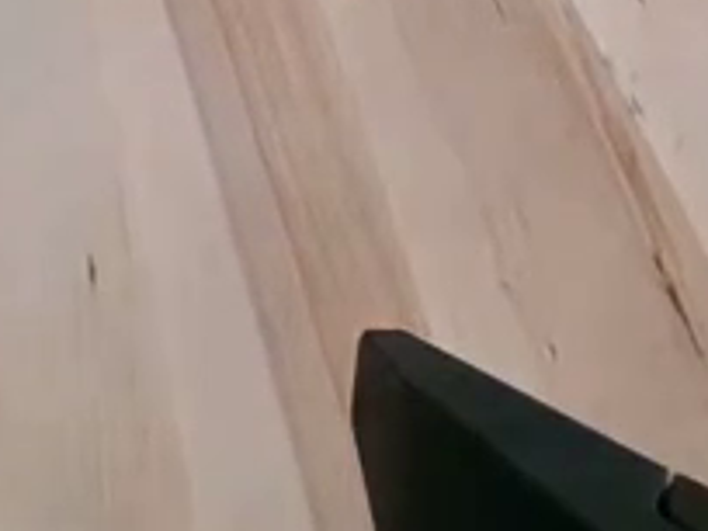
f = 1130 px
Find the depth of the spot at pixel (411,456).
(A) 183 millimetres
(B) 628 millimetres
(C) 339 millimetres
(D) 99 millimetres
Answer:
(D)
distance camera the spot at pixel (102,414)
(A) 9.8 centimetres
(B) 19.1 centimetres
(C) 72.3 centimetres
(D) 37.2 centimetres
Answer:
(B)
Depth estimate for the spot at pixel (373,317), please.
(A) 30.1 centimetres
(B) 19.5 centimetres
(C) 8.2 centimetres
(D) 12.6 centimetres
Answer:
(B)
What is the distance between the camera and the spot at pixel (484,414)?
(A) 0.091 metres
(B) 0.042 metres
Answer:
(A)
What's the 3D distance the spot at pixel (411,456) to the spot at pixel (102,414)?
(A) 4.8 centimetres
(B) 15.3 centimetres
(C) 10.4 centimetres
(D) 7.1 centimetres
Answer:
(C)
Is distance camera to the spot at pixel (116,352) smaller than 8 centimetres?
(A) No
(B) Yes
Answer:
(A)
